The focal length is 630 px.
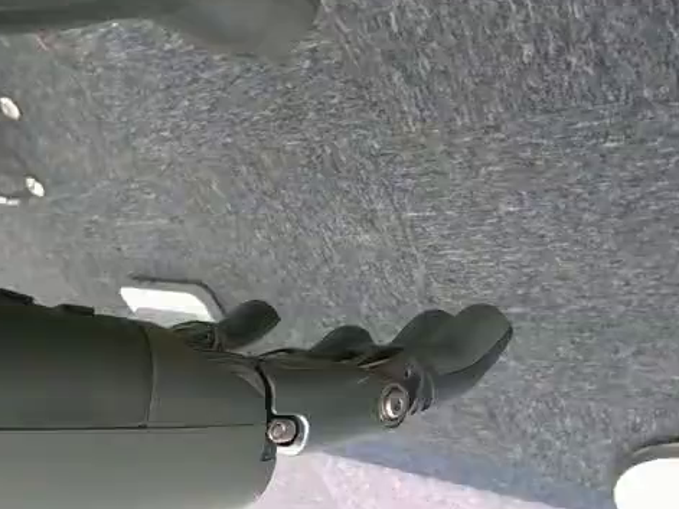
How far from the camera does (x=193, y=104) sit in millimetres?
923

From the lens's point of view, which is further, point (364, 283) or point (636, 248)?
point (364, 283)

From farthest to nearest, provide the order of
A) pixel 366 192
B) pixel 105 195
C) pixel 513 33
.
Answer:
pixel 105 195 > pixel 366 192 > pixel 513 33

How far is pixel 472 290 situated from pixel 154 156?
1.858 feet

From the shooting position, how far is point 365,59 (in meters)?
0.735

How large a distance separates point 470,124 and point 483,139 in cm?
2.3

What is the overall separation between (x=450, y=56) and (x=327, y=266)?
432 millimetres

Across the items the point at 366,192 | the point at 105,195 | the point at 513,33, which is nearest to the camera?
the point at 513,33

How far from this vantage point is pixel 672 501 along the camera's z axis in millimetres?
922

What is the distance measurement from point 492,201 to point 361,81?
219 mm

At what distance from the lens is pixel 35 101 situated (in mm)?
1109

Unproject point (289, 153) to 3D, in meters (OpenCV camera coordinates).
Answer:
(-0.072, -0.144, 0.892)

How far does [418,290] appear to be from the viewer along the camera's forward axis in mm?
953

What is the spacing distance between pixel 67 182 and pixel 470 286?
0.831 metres

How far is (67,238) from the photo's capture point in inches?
55.07

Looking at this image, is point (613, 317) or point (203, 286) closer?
point (613, 317)

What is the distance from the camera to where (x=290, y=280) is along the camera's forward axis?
1095 millimetres

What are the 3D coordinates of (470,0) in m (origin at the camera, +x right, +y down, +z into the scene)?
(0.132, -0.256, 0.631)

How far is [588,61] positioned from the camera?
615 mm

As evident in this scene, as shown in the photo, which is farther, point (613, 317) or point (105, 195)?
point (105, 195)

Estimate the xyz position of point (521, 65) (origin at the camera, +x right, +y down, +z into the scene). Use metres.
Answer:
(0.188, -0.196, 0.650)

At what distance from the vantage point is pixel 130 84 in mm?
962

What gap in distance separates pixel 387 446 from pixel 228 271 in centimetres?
49.5
